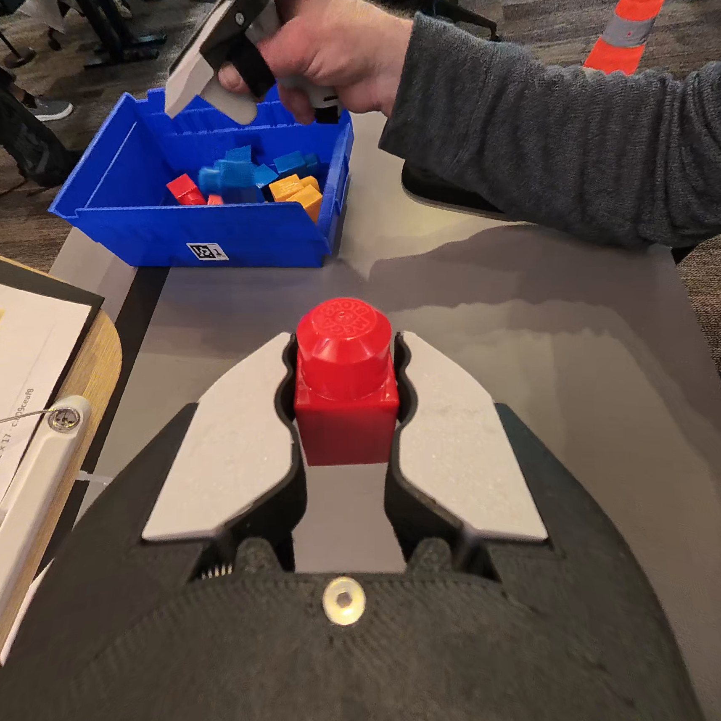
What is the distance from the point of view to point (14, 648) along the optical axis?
0.045m

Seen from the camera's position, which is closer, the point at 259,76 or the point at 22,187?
the point at 259,76

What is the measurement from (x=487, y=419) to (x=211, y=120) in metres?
0.544

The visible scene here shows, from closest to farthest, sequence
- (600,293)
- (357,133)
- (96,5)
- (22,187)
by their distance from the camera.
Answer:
(600,293) < (357,133) < (22,187) < (96,5)

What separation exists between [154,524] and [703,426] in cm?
38.8

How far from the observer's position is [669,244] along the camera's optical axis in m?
0.333

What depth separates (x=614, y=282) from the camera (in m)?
0.351

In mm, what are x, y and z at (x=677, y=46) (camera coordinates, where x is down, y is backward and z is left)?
(-1468, -1674, -1476)

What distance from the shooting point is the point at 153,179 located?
473mm

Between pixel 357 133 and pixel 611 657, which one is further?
pixel 357 133

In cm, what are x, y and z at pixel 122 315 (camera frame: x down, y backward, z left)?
(-5.5, -40.8, 29.6)

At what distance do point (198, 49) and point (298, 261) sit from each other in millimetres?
191

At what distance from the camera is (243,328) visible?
1.243ft

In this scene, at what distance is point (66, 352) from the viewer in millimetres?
167

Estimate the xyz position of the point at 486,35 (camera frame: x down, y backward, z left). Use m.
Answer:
(-1.798, -1.940, -0.690)

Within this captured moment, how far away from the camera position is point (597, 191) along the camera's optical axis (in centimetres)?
30.1

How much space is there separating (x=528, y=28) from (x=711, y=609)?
2663 millimetres

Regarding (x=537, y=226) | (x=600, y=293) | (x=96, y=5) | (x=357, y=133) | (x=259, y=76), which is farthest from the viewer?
(x=96, y=5)

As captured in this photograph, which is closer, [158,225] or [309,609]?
[309,609]

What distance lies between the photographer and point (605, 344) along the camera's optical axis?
1.065 ft

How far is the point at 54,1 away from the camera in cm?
217.0

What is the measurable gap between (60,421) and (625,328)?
432mm

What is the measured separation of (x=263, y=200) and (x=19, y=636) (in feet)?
1.554
